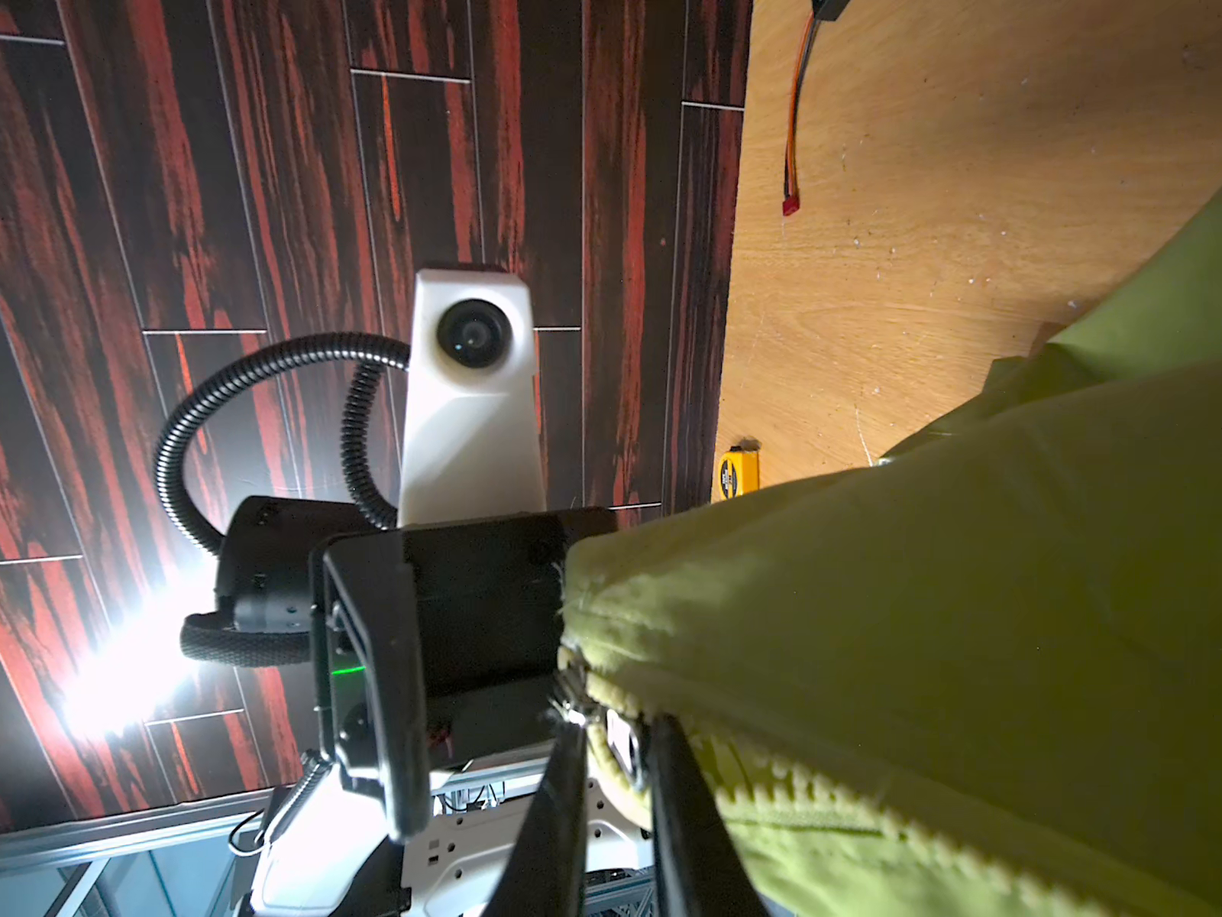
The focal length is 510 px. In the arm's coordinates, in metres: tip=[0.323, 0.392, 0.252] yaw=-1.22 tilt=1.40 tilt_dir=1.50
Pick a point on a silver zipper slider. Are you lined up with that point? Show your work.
Silver zipper slider: pixel (626, 750)
Where the gripper would land, going straight down: (605, 745)
Error right in the picture ~ 0.006 m
Error up in the picture ~ 0.002 m
Picture right, in the arm's axes = (cos(yaw), sin(yaw)) = (cos(-1.22), sin(-1.22)) = (0.344, -0.939)
Picture up, in the arm's axes = (-sin(yaw), cos(yaw)) = (0.939, 0.344)
Move = error right * picture right + error up * picture up = 0.006 * (0.344, -0.939) + 0.002 * (0.939, 0.344) = (0.004, -0.005) m
New position = tip + move = (0.323, 0.392) + (0.004, -0.005) = (0.327, 0.387) m
Length of the move = sqrt(0.004**2 + (-0.005)**2) = 0.006 m
Lined up (within 0.02 m)? 0.006 < 0.02, so yes
